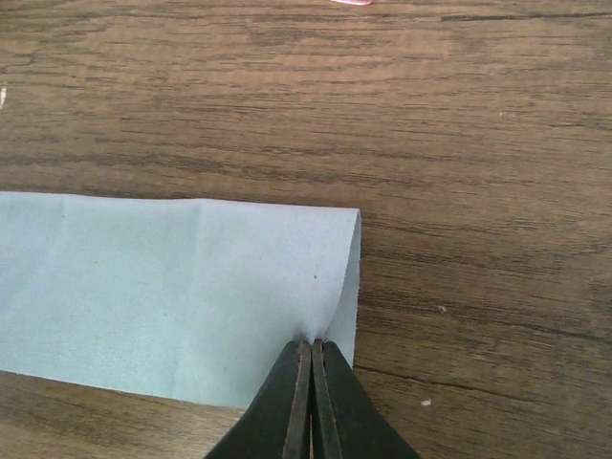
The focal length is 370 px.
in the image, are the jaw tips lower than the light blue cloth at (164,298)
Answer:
yes
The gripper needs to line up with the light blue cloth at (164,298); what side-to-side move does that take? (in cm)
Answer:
left: 4.8 centimeters
